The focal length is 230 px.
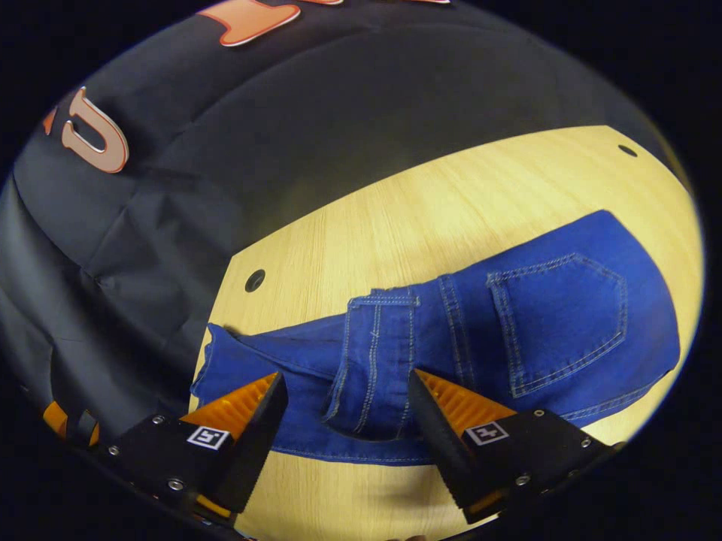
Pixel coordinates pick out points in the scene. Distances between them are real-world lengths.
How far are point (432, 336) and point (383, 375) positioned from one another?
5.0 centimetres

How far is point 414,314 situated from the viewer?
17.8cm

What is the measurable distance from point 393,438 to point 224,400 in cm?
11.8

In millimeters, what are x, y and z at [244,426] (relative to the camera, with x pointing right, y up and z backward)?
(-51, -79, -67)

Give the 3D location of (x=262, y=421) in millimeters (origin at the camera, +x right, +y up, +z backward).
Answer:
(-46, -83, -78)

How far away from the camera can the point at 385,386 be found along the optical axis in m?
0.15

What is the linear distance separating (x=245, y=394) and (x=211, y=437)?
0.05 metres

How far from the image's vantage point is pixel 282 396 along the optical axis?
0.12 metres

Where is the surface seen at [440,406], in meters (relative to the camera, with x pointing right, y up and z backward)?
(0.043, -0.076, -0.089)

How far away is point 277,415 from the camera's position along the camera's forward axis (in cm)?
10.2

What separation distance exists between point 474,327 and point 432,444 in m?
0.10

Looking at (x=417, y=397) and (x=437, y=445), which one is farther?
(x=417, y=397)

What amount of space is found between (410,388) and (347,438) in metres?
0.07

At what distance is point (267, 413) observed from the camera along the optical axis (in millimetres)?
87

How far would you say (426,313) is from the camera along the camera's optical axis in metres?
0.17

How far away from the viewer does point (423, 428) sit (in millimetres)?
91

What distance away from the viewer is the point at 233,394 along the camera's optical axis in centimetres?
9.6

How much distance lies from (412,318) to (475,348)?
0.06 meters

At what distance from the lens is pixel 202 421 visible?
0.06m
